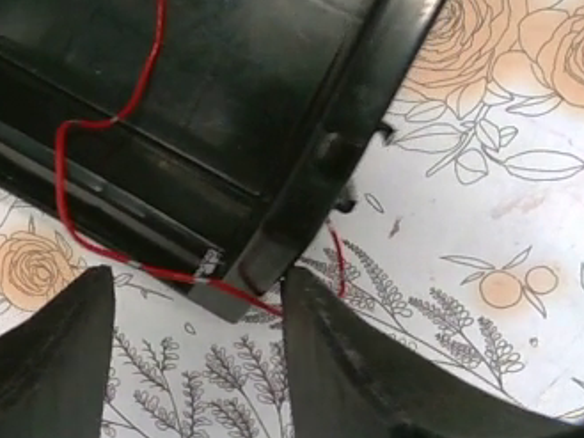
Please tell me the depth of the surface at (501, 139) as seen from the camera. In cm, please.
Approximately 19.6 cm.
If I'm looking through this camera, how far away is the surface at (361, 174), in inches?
Approximately 7.9 in.
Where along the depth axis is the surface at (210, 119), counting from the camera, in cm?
Approximately 19.6 cm.
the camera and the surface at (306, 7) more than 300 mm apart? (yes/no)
No.
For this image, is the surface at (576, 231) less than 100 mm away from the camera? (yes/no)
No.
